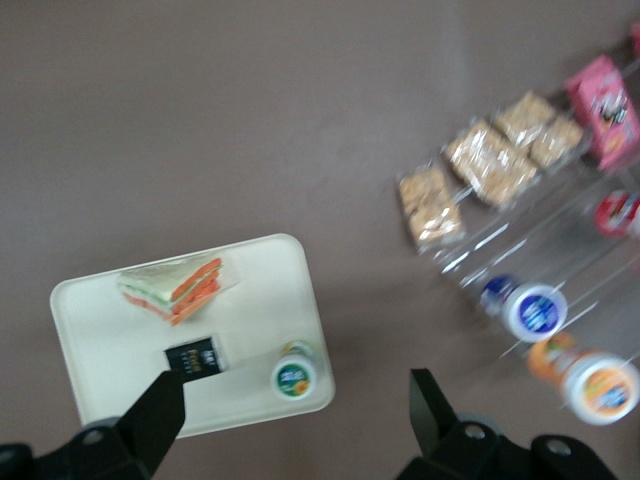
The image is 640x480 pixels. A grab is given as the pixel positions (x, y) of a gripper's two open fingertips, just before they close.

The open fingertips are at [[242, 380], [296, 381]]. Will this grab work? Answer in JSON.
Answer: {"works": false, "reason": "finger_hits_object"}

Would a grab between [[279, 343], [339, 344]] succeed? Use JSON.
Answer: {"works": false, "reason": "slips"}

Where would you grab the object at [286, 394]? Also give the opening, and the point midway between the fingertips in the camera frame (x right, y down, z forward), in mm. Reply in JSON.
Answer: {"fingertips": [[268, 362], [323, 376]], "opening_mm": 76, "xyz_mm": [-38, 172, 513]}

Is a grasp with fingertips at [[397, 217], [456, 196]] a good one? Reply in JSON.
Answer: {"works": true}

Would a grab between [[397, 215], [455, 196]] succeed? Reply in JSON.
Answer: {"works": true}

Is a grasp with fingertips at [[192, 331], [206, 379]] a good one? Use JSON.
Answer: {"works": true}

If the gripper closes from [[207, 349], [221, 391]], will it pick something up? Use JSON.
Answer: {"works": false, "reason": "finger_hits_object"}

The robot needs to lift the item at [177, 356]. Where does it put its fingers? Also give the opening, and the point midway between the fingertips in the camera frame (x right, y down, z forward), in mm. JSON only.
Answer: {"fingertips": [[191, 332], [206, 379]], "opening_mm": 75, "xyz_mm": [-184, 170, 564]}

